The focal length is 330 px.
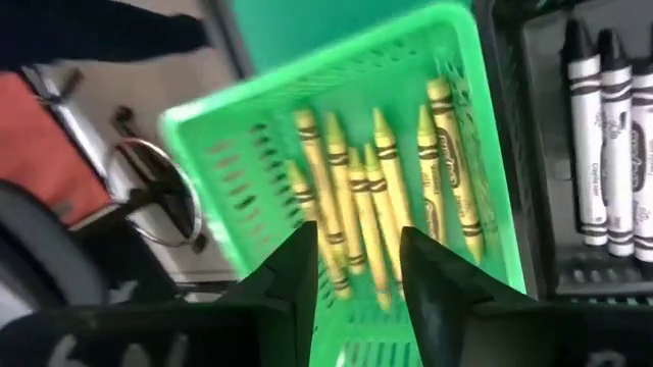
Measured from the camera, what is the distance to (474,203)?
0.15 metres

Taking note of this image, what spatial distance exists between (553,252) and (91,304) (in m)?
1.00

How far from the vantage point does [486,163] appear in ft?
0.31

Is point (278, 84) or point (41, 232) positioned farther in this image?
point (41, 232)

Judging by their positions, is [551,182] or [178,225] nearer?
[551,182]

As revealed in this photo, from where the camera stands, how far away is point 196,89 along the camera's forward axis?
1080 mm

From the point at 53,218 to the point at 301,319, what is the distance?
966mm

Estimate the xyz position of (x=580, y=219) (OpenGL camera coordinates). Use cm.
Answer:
(10.6, -1.5, -13.9)

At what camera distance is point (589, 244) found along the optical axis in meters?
0.14

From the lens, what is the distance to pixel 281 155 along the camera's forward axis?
171 millimetres

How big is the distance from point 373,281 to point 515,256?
9.4cm

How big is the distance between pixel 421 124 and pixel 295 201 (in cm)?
7.5

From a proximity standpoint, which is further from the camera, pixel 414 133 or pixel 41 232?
pixel 41 232

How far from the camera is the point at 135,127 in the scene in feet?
4.12

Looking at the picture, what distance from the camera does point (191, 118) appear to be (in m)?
0.13

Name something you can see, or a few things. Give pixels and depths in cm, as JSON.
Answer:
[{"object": "black basket", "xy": [531, 122], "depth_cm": 13.4}, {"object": "green basket", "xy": [246, 153], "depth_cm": 15.3}]

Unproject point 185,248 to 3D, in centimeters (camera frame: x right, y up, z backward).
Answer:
(-67.1, -29.0, -152.1)

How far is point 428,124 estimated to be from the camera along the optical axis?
5.59 inches
